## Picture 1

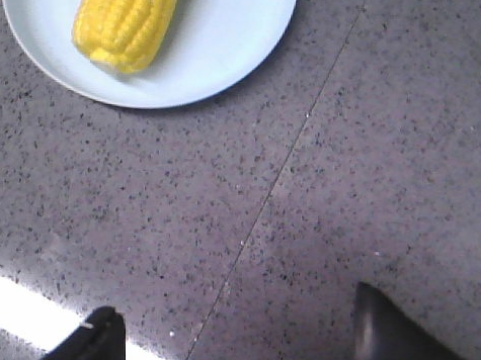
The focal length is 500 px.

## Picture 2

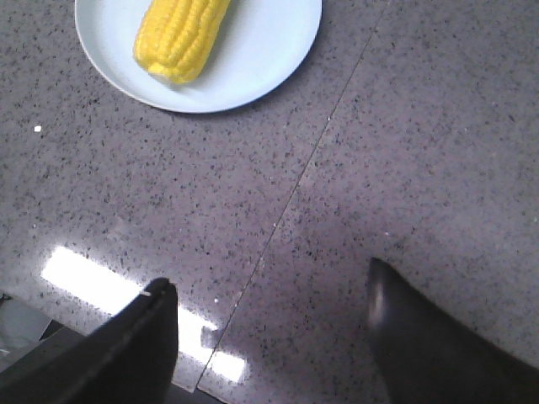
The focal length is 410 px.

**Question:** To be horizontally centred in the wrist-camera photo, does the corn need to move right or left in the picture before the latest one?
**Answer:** right

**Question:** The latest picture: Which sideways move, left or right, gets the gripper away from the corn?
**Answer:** right

